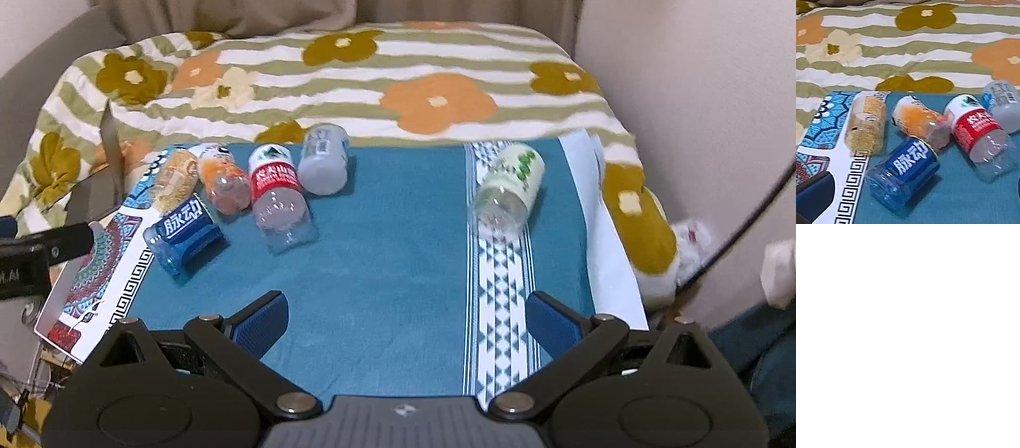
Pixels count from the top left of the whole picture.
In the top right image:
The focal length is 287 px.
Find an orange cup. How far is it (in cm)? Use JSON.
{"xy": [921, 119], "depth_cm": 41.2}
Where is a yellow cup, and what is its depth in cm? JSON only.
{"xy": [866, 126], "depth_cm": 40.5}
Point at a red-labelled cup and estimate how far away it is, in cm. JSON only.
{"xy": [980, 134], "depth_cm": 37.9}
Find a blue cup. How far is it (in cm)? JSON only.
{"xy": [905, 170], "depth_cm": 34.3}
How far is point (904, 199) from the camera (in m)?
0.34
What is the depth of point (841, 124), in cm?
49.0
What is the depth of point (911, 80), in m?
0.89
